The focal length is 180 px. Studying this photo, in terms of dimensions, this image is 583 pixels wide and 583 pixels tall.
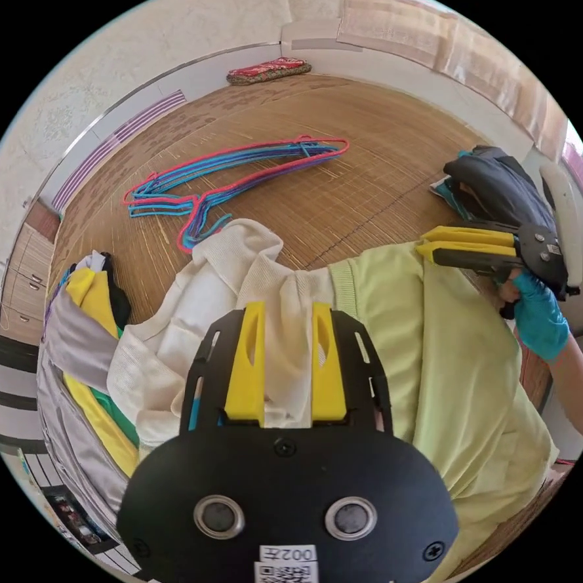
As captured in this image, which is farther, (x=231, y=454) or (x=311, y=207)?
(x=311, y=207)

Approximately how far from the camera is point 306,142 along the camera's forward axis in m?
0.343

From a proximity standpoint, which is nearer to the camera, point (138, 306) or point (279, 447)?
point (279, 447)

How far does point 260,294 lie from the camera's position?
0.223 meters

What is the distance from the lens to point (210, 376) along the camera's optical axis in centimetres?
7.0

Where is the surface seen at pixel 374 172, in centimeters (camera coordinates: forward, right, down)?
(35.4, 18.9, -27.8)

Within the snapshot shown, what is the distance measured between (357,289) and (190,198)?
0.328 meters

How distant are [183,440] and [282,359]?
0.148 meters

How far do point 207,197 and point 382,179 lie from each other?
0.369m

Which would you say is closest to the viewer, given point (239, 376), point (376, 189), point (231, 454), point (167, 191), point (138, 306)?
point (231, 454)

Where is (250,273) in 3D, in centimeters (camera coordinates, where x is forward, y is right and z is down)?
(23.1, -5.2, -2.3)

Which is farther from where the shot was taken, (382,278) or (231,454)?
(382,278)

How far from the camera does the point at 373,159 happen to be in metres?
0.373

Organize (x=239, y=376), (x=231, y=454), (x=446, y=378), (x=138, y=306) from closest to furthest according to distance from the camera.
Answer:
1. (x=231, y=454)
2. (x=239, y=376)
3. (x=446, y=378)
4. (x=138, y=306)

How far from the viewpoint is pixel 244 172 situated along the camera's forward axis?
38.6cm

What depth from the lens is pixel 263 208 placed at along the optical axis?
33.2 cm

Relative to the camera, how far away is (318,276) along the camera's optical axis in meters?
0.227

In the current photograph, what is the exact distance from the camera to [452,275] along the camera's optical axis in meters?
0.210

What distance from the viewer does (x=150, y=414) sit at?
0.488 ft

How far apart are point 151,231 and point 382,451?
0.527 meters

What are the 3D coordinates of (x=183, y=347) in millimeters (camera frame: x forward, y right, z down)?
(211, -142, 72)

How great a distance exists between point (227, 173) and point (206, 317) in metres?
0.366

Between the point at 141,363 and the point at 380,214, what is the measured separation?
0.454m
